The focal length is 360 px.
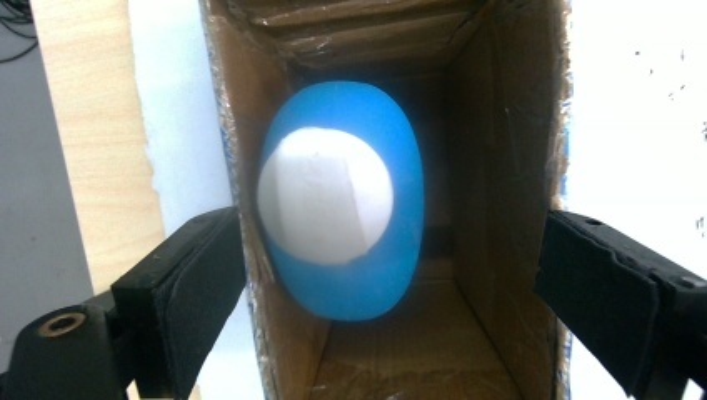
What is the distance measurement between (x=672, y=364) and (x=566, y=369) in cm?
6.1

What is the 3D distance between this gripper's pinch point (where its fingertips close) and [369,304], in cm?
2.7

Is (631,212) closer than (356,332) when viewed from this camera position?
No

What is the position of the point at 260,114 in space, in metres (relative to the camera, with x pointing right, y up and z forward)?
(-0.035, 0.032, 0.135)

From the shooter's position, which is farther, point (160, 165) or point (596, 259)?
point (160, 165)

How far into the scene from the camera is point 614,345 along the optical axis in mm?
70

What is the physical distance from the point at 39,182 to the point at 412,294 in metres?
1.172

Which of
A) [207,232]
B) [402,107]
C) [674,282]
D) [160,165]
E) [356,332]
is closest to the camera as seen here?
[674,282]

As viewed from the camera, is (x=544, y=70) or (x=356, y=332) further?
(x=356, y=332)

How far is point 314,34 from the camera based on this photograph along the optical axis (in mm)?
157

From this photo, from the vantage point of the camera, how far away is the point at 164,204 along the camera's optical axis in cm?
29.5

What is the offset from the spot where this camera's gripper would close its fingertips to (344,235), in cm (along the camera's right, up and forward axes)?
(-1.2, -0.3, -0.8)

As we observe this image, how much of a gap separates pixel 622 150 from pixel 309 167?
0.276m

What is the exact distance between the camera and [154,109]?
28.5cm

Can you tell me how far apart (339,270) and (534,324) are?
2.92 inches

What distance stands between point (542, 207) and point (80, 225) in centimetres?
36.0

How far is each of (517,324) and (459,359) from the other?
0.133 ft

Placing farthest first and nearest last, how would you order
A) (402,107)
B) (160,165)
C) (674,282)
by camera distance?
(160,165) > (402,107) > (674,282)

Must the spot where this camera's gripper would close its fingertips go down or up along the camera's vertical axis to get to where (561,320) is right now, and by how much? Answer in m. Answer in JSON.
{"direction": "down", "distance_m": 0.022}

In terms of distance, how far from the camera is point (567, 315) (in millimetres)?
84

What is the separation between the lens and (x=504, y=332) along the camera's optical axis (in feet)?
0.522

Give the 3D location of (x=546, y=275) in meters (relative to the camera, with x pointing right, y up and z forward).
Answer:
(0.049, -0.019, 0.092)

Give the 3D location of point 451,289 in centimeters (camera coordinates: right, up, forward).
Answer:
(6.8, -6.2, 25.3)

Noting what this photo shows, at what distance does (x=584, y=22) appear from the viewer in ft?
0.848

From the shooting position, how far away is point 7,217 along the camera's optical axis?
100.5 centimetres

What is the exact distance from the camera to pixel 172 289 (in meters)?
0.064

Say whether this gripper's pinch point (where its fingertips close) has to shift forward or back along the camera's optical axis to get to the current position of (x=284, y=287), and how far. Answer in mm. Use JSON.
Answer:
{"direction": "forward", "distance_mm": 24}
